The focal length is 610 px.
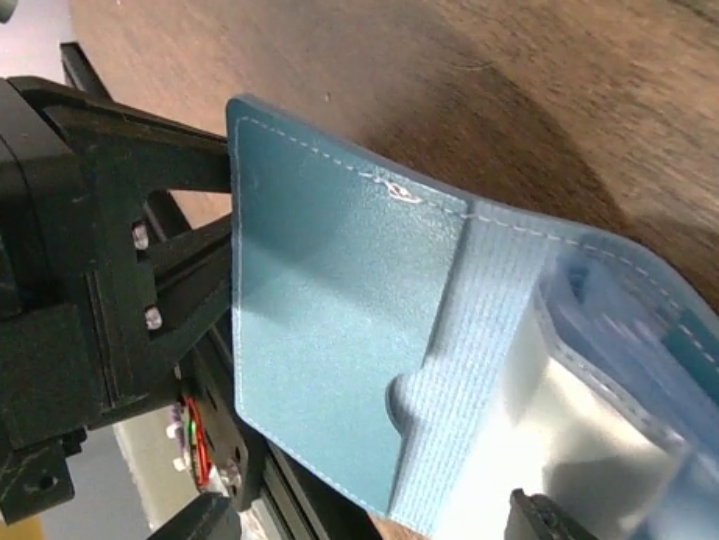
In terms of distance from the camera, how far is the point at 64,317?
102mm

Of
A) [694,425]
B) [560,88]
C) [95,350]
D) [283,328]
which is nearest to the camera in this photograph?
[694,425]

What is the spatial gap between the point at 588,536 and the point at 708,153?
0.184 ft

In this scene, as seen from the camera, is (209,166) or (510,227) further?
(209,166)

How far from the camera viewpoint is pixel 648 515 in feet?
0.287

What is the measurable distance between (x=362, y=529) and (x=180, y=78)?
207 mm

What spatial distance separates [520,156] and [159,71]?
23.2 cm

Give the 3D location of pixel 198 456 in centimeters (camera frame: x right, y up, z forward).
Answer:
(-9.5, -11.0, 35.3)

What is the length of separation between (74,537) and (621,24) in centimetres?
358.5

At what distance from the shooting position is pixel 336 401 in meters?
0.155

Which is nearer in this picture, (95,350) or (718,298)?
(718,298)

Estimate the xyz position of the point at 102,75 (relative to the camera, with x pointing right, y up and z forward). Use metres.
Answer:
(-0.168, 0.126, 0.404)

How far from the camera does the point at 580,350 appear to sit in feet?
0.304

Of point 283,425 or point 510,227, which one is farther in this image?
point 283,425

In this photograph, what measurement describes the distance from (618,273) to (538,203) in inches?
0.97

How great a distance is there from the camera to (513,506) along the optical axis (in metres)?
0.091

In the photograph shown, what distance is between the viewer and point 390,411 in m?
0.145

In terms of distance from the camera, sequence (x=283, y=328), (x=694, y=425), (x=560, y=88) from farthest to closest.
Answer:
(x=283, y=328) → (x=560, y=88) → (x=694, y=425)

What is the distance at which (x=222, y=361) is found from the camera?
1.023ft

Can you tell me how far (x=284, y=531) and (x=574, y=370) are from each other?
24.2 centimetres

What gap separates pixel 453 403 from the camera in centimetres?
13.0

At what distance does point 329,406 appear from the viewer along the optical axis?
0.157 meters

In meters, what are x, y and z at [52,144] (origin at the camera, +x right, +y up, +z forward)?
(-0.051, 0.021, 0.103)
